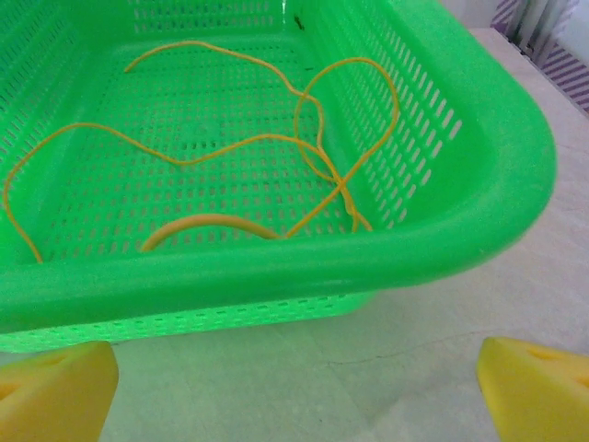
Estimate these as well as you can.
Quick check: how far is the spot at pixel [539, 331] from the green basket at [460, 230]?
roughly 122 millimetres
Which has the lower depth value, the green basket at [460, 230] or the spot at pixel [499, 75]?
the green basket at [460, 230]
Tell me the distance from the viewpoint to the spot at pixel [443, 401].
roughly 149 millimetres
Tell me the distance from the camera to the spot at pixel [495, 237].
roughly 88 millimetres
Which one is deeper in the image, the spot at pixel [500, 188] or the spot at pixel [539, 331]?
the spot at pixel [539, 331]
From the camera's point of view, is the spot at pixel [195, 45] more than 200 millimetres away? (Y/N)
Y
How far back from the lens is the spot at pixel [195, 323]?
roughly 145 millimetres
